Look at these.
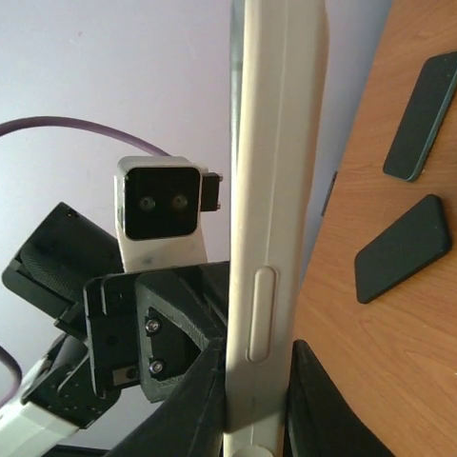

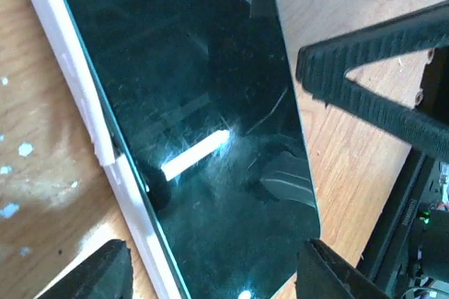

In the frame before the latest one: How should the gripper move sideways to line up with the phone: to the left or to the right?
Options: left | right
right
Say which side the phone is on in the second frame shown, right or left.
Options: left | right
left
